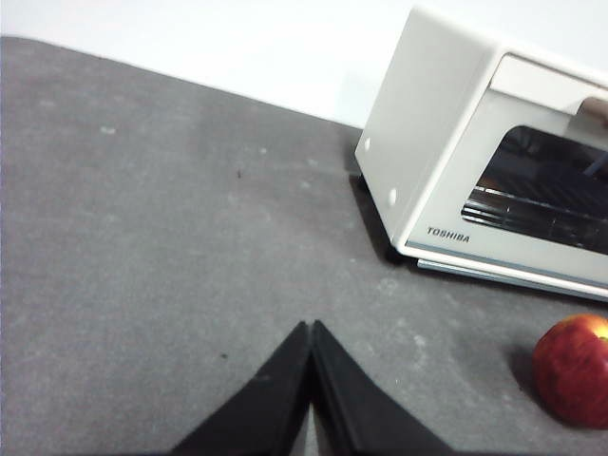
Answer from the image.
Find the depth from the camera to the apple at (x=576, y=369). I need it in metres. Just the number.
0.285
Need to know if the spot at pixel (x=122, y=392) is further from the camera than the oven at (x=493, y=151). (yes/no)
No
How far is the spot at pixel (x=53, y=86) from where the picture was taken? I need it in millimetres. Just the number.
513
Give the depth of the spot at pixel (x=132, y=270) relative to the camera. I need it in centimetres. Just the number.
30.0
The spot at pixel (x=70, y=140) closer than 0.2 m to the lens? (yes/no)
No
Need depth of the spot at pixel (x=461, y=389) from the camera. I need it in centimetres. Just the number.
30.2
